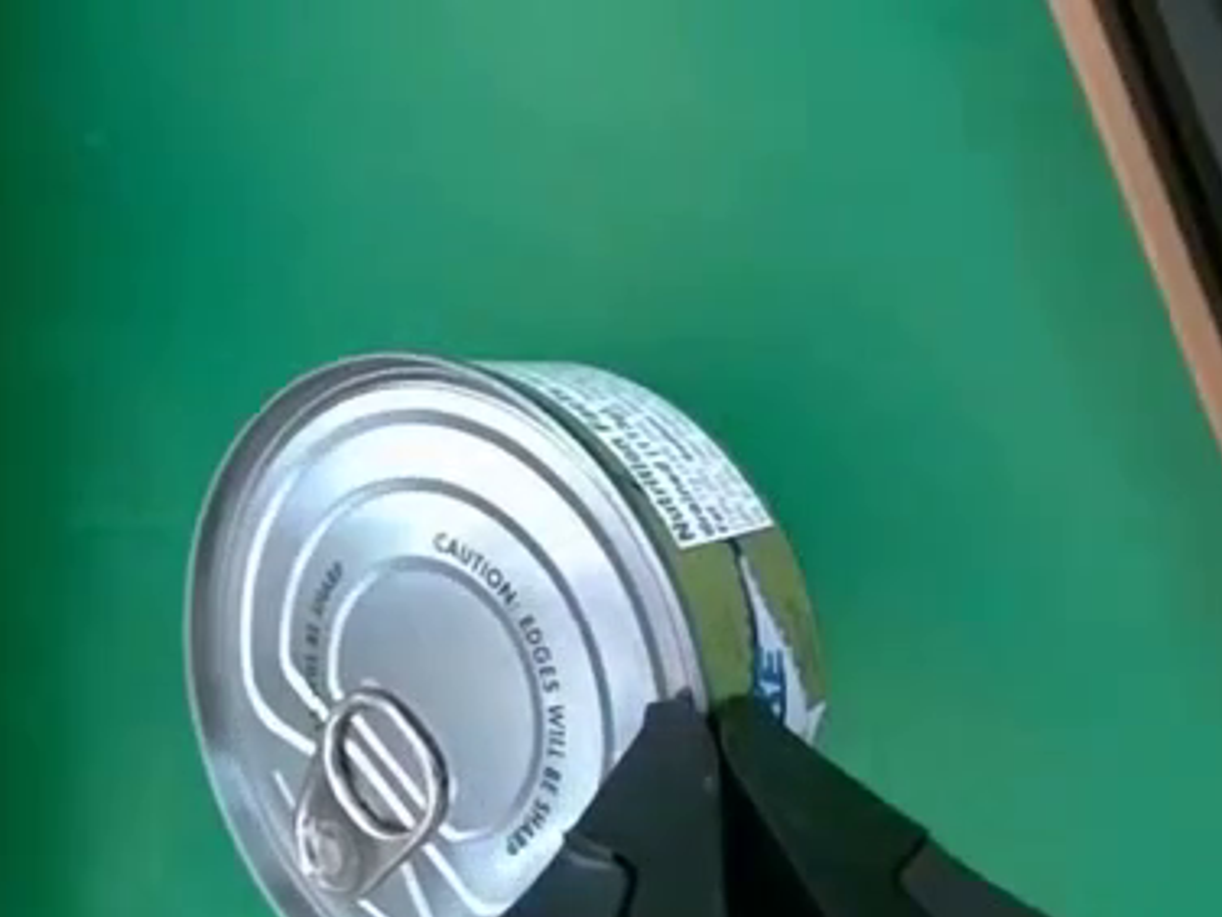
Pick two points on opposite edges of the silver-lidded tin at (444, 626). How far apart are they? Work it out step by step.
True span: about 8.2 cm
Edges: (208, 779), (719, 450)
Span in pixels = sqrt((719 - 208)^2 + (779 - 450)^2) = 608 px
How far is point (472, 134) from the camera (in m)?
0.191
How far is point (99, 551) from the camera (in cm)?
21.2
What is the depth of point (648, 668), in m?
0.112
